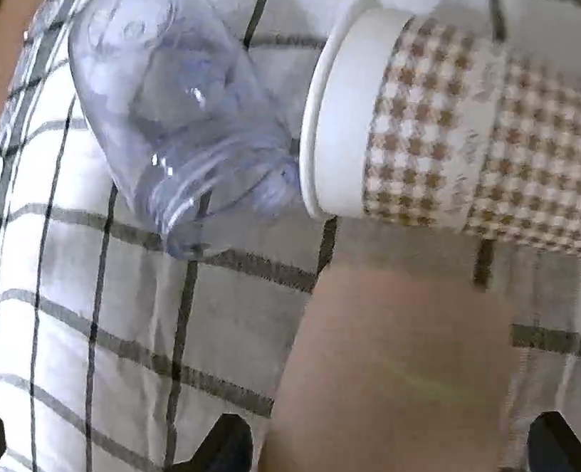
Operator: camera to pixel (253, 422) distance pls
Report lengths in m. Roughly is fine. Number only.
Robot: 0.17
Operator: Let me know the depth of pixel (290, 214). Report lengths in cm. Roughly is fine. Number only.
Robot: 18
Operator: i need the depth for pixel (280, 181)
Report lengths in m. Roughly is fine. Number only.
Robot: 0.17
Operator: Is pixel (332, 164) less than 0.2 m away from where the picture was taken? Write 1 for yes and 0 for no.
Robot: 1
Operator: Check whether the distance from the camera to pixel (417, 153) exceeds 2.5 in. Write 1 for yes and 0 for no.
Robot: 1
